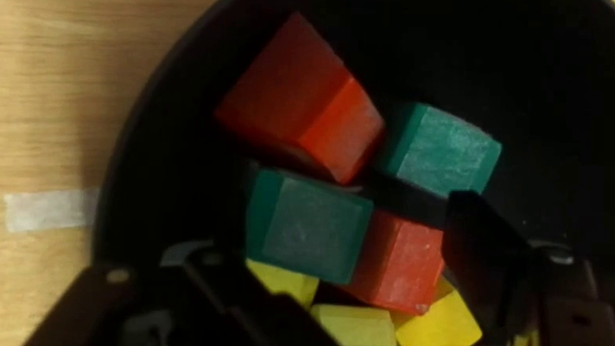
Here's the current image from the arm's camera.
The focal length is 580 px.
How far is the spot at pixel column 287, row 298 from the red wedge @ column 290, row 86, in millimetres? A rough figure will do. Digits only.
77

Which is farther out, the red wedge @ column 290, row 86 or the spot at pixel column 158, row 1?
spot at pixel column 158, row 1

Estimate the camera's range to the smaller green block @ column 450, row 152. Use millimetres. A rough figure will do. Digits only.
180

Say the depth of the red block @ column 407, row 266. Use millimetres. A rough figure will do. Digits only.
176

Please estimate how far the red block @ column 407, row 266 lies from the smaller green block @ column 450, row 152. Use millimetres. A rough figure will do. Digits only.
37

